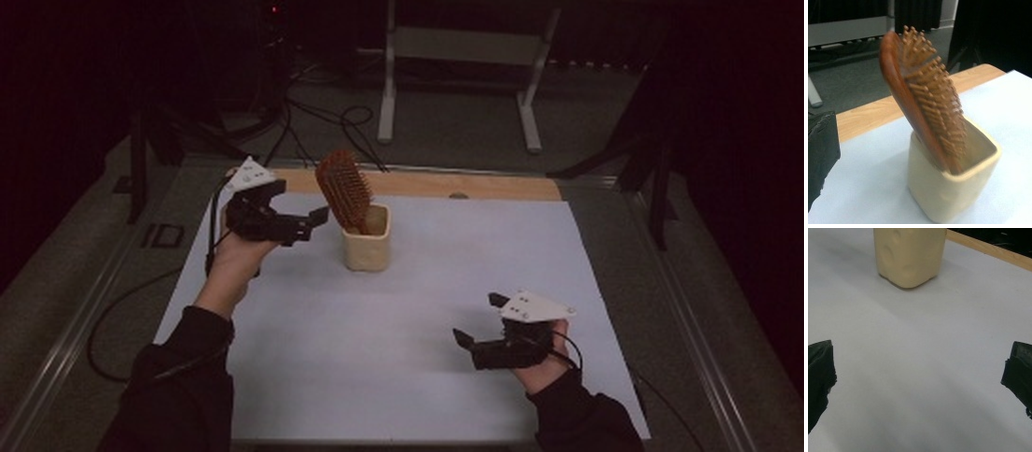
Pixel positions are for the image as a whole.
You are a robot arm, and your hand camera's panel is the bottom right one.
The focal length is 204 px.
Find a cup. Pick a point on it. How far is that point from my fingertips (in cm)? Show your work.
Where the fingertips would meet: pixel (915, 351), depth ~ 11.2 cm
Cup: pixel (910, 255), depth ~ 26.1 cm
Forward = object depth - fingertip depth = 26.1 - 11.2 = 14.9 cm
Right of the fingertips ~ 0.5 cm
Down from the fingertips ~ -11.5 cm
Straight-line distance = sqrt(forward**2 + right**2 + down**2) = sqrt(14.9**2 + 0.5**2 + (-11.5)**2) = 18.8 cm
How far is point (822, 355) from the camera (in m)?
0.078
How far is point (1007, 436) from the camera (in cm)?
17.1
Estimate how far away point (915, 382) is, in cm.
20.4
